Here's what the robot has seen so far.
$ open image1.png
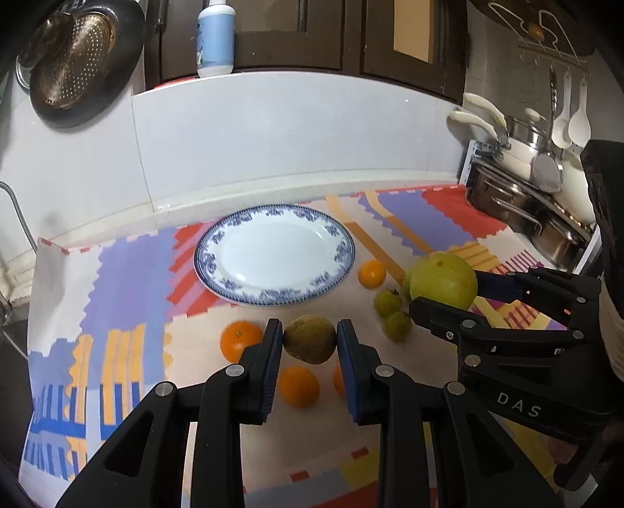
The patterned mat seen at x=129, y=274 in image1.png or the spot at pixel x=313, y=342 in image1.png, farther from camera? patterned mat seen at x=129, y=274 in image1.png
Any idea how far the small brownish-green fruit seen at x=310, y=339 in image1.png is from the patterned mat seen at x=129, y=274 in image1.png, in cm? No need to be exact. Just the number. 32
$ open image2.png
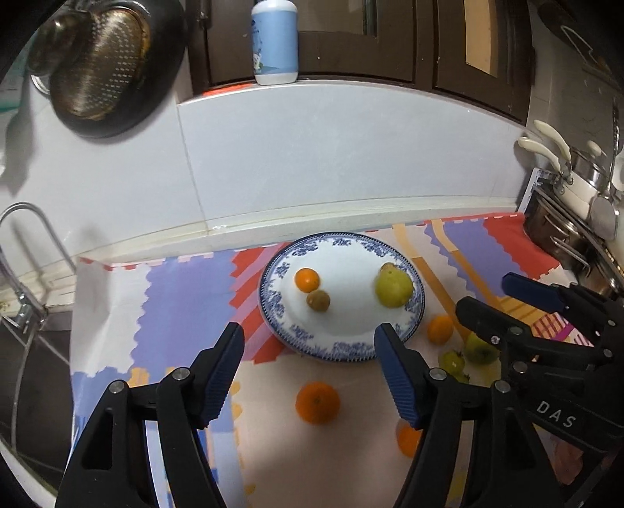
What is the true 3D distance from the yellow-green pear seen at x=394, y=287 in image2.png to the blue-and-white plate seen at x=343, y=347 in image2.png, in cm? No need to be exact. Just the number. 9
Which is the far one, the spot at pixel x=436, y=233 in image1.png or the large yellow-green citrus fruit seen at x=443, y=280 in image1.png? spot at pixel x=436, y=233 in image1.png
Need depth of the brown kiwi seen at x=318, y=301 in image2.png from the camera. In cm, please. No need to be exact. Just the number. 28
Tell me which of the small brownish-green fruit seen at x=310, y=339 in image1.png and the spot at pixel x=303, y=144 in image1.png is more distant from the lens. spot at pixel x=303, y=144 in image1.png
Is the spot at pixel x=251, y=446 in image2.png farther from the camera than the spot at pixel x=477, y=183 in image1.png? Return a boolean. False
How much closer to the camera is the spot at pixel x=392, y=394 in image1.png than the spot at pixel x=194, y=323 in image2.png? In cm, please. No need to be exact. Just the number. 22
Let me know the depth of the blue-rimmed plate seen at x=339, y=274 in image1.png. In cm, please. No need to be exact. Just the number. 28
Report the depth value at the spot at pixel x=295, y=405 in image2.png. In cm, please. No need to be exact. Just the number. 19
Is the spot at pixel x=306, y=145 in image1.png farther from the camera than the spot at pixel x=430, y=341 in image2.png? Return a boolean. True
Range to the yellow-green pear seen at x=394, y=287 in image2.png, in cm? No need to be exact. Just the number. 27
